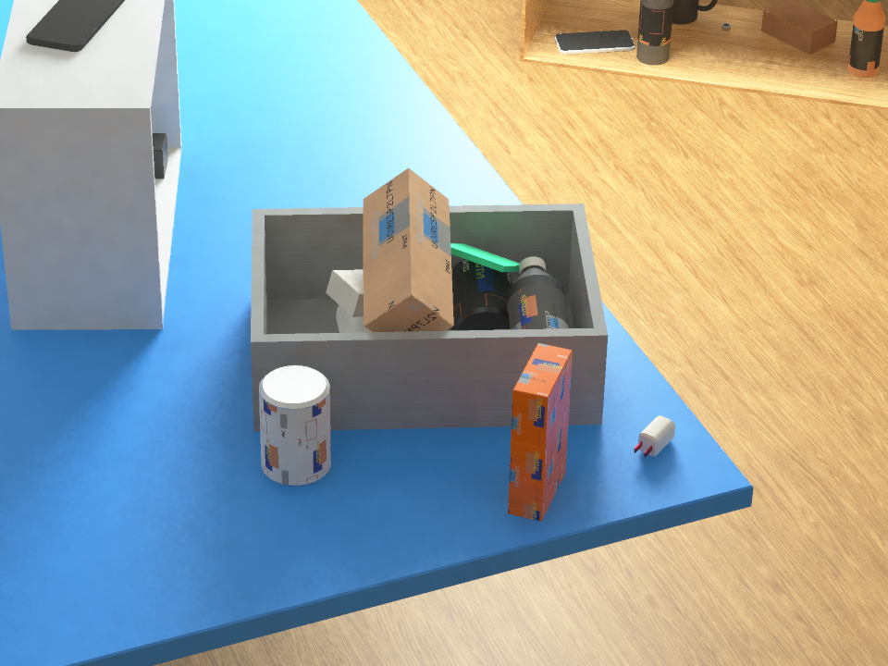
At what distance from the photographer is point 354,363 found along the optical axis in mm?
2700

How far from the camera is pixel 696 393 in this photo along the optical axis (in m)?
3.83

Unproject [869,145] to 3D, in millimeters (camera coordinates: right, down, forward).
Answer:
(745, -328, 4426)

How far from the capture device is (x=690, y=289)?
405.6 centimetres

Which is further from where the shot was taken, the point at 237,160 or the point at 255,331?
the point at 237,160

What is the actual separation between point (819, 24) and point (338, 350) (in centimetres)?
222.2

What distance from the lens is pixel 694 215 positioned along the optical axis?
4234 millimetres

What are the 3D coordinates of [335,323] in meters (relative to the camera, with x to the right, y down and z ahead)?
(-0.125, -0.011, 2.908)

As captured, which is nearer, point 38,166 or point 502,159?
point 38,166

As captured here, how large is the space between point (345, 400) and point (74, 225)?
370mm

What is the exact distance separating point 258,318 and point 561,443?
0.35 m

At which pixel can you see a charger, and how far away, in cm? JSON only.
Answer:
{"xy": [656, 436], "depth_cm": 270.8}

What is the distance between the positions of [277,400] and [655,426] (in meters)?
0.41

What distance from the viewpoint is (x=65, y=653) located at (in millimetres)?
2456

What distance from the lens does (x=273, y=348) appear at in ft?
8.80

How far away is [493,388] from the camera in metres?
2.73

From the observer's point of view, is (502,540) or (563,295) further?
(563,295)

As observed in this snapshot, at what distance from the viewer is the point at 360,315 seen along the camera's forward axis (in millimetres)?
2761
